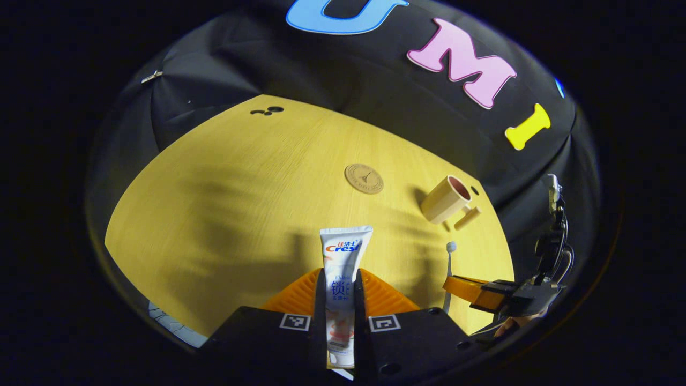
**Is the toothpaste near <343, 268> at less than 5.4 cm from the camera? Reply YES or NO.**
NO

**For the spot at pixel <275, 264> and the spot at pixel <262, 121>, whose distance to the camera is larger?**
spot at pixel <262, 121>

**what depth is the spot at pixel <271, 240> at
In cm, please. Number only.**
21.5

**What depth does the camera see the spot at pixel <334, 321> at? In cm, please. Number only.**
10.0

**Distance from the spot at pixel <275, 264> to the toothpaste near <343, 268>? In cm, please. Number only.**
11.3

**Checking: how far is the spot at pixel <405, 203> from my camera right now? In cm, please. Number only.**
37.0

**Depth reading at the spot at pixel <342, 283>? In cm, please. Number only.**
12.3

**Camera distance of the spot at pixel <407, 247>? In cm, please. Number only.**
28.6

